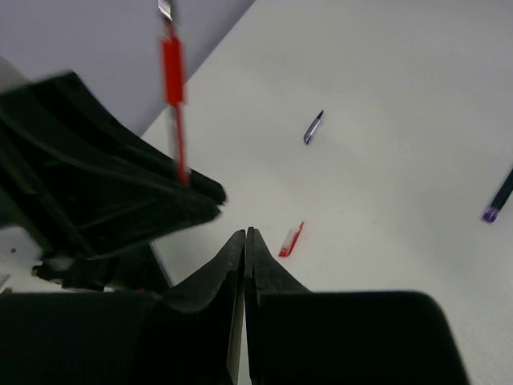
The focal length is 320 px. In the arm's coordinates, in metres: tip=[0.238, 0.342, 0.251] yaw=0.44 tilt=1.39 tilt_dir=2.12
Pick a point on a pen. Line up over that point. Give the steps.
Pen: at (316, 123)
Where the gripper would land: (367, 302)
Offset right in the image ~ -0.025 m
Offset up in the image ~ 0.232 m
Image right, in the arm's axes = (cos(yaw), sin(yaw)) = (cos(0.44), sin(0.44)) = (0.905, 0.426)
Image up, in the arm's axes = (-sin(yaw), cos(yaw)) = (-0.426, 0.905)
Move = offset right * image right + offset up * image up = -0.025 * (0.905, 0.426) + 0.232 * (-0.426, 0.905) = (-0.121, 0.199) m
New position = tip + move = (0.238, 0.342) + (-0.121, 0.199) = (0.117, 0.541) m
Distance to move = sqrt((-0.121)**2 + 0.199**2) = 0.233 m
Lined up before moving (within 0.02 m)? 0.233 >= 0.02, so no
